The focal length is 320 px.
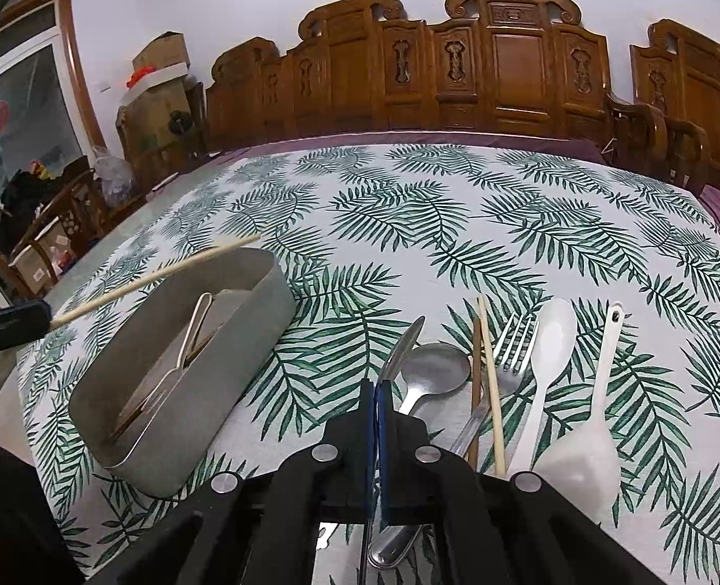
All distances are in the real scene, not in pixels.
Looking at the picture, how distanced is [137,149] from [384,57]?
1.55 m

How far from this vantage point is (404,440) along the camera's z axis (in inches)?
3.35

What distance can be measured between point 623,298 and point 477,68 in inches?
44.93

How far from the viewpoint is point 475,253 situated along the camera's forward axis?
29.3 centimetres

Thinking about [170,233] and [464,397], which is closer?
[464,397]

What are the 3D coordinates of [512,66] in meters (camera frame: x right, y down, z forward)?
(0.545, -0.850, 0.862)

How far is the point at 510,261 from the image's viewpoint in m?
0.27

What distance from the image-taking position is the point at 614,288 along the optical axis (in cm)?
22.0

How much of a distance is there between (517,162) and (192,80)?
2.19 m

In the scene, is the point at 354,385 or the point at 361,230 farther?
the point at 361,230

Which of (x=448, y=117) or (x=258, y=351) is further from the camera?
(x=448, y=117)

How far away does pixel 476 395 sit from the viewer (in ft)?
0.60

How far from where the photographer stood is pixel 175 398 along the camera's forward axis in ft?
0.53

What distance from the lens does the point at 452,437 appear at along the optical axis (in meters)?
0.17

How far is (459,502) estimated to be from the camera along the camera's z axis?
0.06 m

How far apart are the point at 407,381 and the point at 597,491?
137 mm

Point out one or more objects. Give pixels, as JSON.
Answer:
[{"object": "thin steel spoon handle", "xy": [403, 348]}]

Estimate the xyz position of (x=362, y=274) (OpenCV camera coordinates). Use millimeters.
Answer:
(2, -16, 297)
